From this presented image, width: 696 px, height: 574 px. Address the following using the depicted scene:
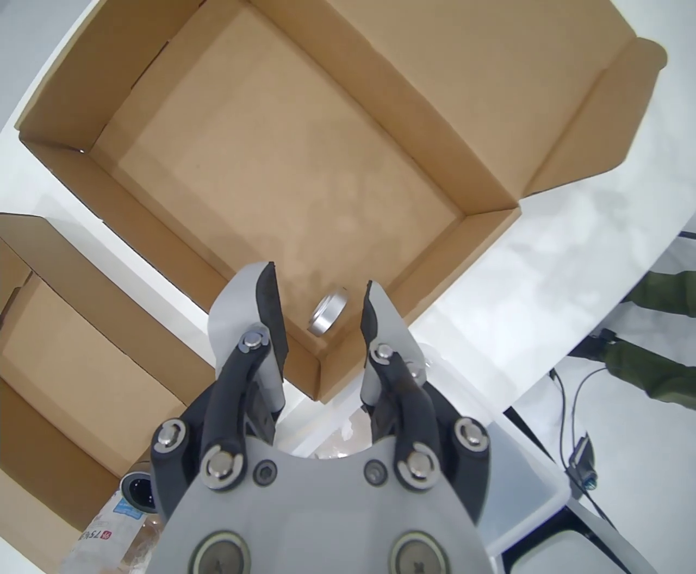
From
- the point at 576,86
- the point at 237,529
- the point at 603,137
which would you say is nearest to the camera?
the point at 237,529

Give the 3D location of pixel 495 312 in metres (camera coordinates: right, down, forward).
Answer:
(0.172, 0.023, 0.264)

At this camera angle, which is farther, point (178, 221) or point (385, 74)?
point (178, 221)

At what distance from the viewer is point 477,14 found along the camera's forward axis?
178mm

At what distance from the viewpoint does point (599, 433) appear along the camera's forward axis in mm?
768

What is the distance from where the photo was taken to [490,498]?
23.1 centimetres

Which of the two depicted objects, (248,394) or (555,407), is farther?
(555,407)

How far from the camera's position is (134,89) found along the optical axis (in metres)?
0.22

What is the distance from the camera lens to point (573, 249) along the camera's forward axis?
0.25 m

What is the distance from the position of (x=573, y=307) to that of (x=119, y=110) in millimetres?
491

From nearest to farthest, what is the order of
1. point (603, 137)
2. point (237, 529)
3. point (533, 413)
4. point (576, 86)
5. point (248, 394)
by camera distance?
point (237, 529) < point (248, 394) < point (603, 137) < point (576, 86) < point (533, 413)

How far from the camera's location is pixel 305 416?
0.910 ft

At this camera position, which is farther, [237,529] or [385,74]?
[385,74]

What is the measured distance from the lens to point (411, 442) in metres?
0.06

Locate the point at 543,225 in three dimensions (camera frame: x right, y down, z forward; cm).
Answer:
(21.2, -6.4, 24.8)

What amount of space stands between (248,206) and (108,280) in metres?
0.16

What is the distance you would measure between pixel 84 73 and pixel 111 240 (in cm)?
14.0

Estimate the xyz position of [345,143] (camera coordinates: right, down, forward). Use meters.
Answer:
(0.015, -0.133, 0.233)

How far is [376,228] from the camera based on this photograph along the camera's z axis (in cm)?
24.7

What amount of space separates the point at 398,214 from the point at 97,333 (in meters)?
0.33

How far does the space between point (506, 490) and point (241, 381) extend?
0.29 meters

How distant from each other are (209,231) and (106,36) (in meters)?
0.16

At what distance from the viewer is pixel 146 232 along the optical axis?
0.21 meters
